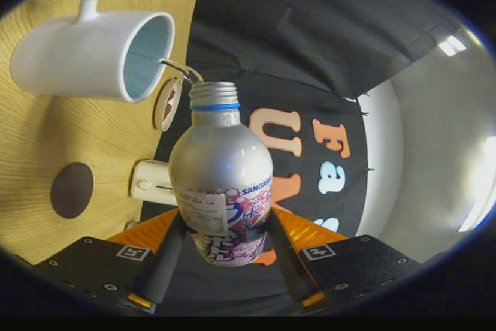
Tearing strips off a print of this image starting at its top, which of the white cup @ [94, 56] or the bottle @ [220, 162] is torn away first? the white cup
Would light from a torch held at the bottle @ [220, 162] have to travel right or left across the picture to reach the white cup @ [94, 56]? left
